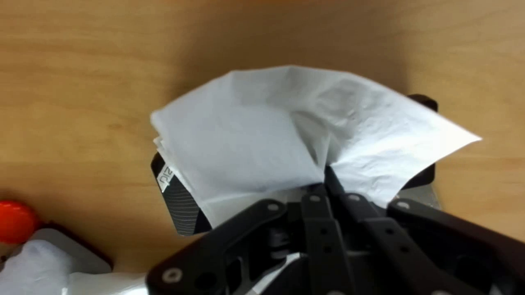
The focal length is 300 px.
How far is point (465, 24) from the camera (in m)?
0.171
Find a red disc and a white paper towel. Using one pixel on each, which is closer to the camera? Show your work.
Red disc: at (19, 219), depth ≈ 19.1 cm
White paper towel: at (272, 122), depth ≈ 15.4 cm
Comparison: 15.4 < 19.1
Closer: white paper towel
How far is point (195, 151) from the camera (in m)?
0.159
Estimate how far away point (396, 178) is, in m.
0.165
